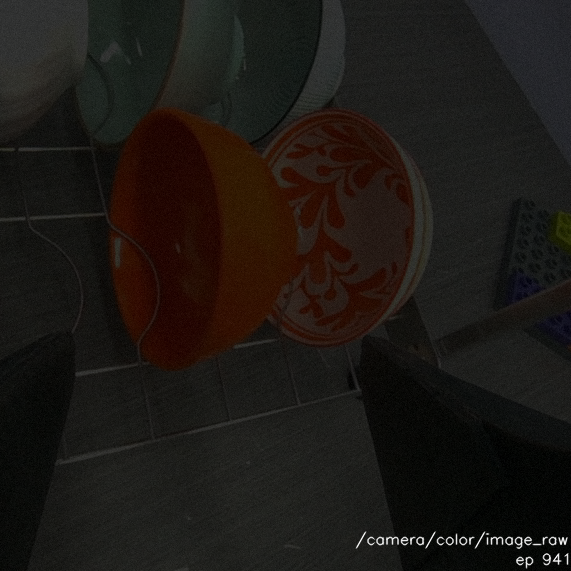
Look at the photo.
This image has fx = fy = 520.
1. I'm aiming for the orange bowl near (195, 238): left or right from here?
Left.
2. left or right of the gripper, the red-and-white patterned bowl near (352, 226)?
Right.
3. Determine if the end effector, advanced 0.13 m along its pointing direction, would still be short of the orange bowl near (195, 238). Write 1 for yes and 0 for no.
0
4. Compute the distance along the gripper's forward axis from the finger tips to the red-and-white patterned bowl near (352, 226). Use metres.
0.129 m.
